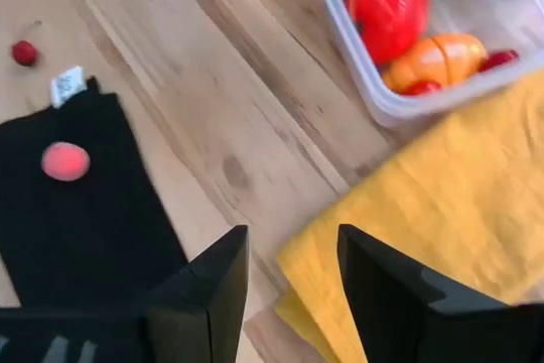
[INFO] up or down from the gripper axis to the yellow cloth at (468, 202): down
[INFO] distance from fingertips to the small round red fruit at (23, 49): 14.1 inches
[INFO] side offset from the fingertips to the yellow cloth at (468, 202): right by 5.1 inches
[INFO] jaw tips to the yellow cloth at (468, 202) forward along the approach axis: 4.4 inches
